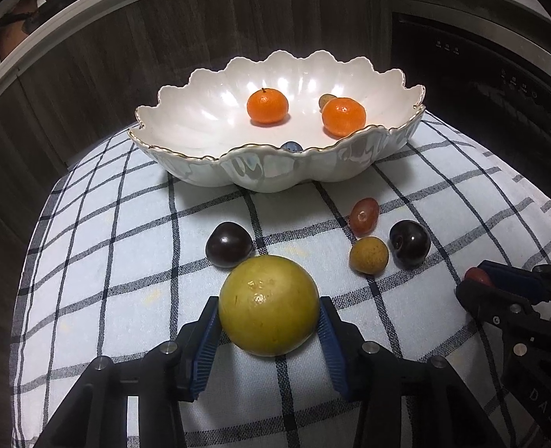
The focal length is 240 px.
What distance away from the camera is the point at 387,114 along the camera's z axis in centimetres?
21.4

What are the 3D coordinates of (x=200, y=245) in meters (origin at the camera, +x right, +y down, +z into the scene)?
(-0.053, 0.015, 0.163)

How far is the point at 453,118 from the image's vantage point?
1.481 ft

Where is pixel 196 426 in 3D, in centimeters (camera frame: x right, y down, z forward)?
(-4.0, 10.2, 8.4)

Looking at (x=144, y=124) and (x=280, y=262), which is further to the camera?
(x=144, y=124)

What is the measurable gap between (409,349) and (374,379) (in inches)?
2.51

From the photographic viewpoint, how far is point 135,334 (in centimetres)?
12.1

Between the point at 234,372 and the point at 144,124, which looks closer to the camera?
the point at 234,372

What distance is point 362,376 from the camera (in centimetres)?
6.2

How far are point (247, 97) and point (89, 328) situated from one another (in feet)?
1.05

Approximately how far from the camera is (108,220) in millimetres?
191

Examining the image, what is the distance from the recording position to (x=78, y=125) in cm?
41.8

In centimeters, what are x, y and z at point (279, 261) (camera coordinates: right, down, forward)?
(0.2, 1.6, 10.3)

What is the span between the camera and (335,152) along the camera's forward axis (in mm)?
122

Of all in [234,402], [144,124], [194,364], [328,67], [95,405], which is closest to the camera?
[95,405]

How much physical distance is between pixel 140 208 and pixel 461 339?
26.7cm

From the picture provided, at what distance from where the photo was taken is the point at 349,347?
7.6 centimetres

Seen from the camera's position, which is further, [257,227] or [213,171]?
[257,227]

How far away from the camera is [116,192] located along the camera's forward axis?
0.22 metres

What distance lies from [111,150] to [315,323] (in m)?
0.36

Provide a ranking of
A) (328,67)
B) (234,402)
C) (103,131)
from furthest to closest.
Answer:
(103,131), (328,67), (234,402)

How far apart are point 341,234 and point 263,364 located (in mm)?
96

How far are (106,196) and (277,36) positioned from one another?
540 millimetres
